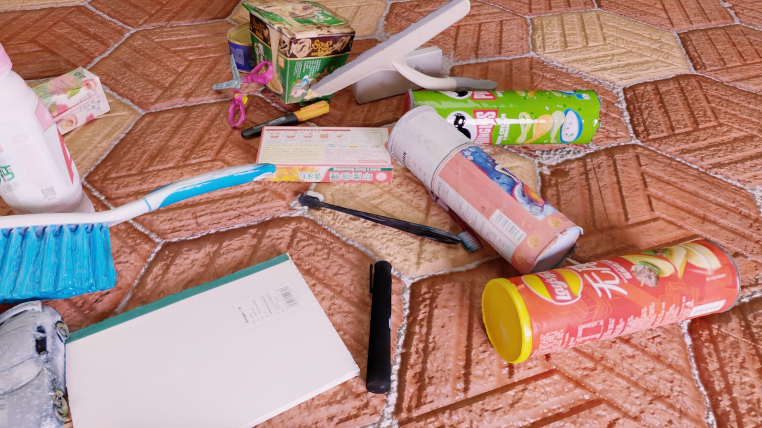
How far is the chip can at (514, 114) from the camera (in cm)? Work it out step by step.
Opposite edges: (404, 109), (600, 109)
True size across the view ≈ 24.3 cm
Apparent size = 600 − 404 = 196 px
Focal length ≈ 550 px
Depth = focal length × true size / apparent size = 550 × 24.3 / 196 = 68.2 cm
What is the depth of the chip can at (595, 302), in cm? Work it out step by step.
Opposite edges: (483, 324), (740, 275)
True size across the view ≈ 22.8 cm
Apparent size = √((740 − 483)² + (324 − 275)²) = 262 px
Depth = focal length × true size / apparent size = 550 × 22.8 / 262 = 47.9 cm
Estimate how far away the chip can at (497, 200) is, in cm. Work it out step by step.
Opposite edges: (395, 124), (564, 260)
True size across the view ≈ 22.0 cm
Apparent size = √((564 − 395)² + (260 − 124)²) = 217 px
Depth = focal length × true size / apparent size = 550 × 22.0 / 217 = 55.8 cm
